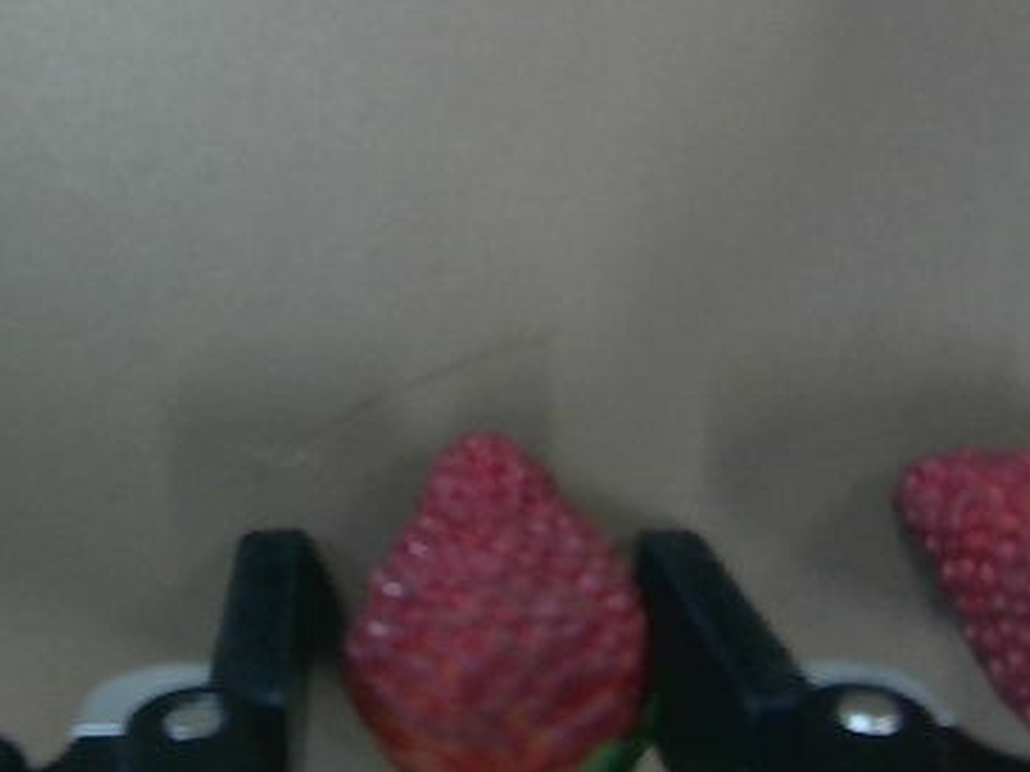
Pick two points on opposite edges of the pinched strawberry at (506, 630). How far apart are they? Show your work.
True span ≈ 2.9 cm
Opposite edges: (349, 630), (646, 630)
Span in pixels = 646 - 349 = 297 px
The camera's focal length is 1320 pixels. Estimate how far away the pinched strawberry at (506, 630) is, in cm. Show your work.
Distance from the camera = focal length * true span / span in pixels = 1320 * 2.9 / 297 = 12.9 cm
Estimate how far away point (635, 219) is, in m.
0.136
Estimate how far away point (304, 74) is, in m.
0.133
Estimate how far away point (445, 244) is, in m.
0.138
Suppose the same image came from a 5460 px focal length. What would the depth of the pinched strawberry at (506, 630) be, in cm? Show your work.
Distance from the camera = focal length * true span / span in pixels = 5460 * 2.9 / 297 = 53.3 cm
